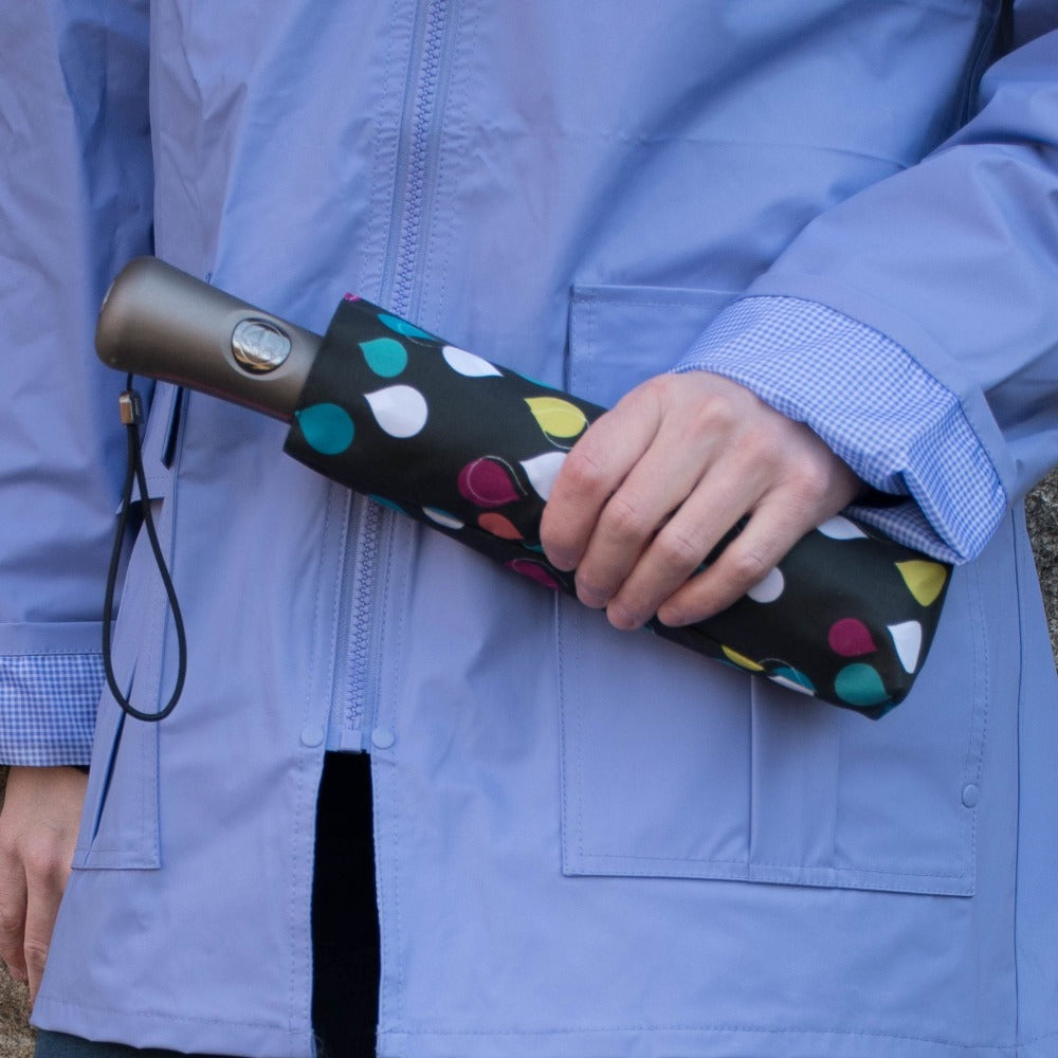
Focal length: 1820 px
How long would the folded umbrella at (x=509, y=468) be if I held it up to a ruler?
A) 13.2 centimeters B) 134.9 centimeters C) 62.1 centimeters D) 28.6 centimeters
D
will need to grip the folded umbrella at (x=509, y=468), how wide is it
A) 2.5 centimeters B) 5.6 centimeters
B
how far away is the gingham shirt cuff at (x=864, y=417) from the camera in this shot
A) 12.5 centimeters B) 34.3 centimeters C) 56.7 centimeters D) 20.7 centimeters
C
